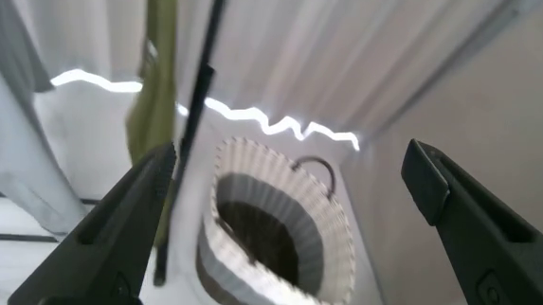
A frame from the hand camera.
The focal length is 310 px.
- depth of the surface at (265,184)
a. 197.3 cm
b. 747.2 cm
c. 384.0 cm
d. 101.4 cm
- d. 101.4 cm
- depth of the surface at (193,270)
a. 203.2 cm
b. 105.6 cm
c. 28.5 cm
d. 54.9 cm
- b. 105.6 cm
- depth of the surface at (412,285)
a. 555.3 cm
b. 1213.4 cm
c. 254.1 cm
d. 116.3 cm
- d. 116.3 cm
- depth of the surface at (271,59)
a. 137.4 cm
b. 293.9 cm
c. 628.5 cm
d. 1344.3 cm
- a. 137.4 cm
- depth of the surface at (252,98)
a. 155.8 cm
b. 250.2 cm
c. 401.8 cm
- a. 155.8 cm
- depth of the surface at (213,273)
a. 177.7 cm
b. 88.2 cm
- b. 88.2 cm
